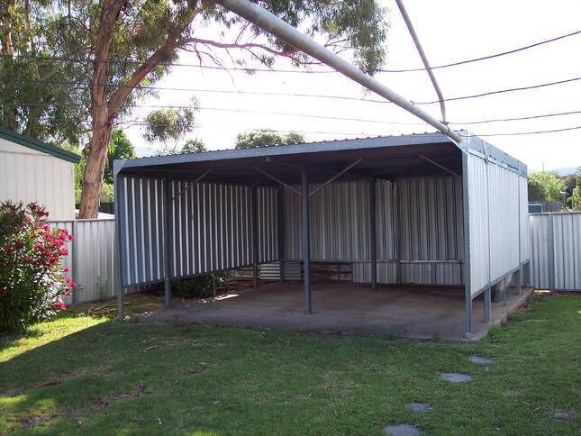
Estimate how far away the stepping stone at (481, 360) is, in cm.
678.1
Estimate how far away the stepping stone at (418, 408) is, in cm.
513.3
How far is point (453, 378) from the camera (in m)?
6.086
